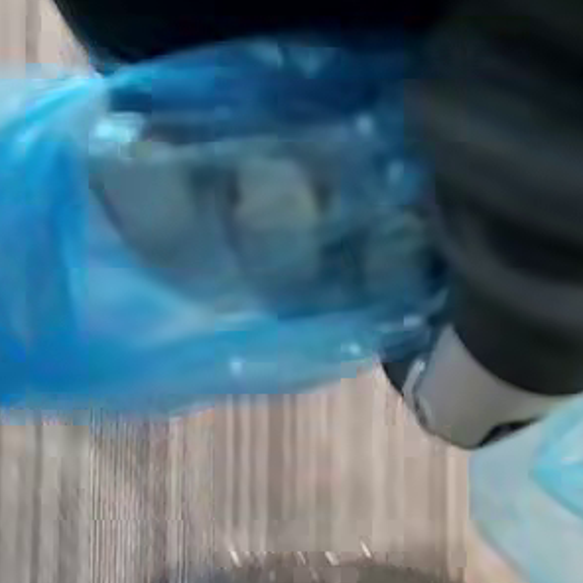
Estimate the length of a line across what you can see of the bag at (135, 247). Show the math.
Actual size ≈ 5.5 cm
Endpoints: (111, 76), (158, 412)
Apparent size = sqrt((158 - 111)^2 + (412 - 76)^2) = 339 px
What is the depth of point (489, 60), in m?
0.05
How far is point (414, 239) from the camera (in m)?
0.08
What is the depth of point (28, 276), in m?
0.10
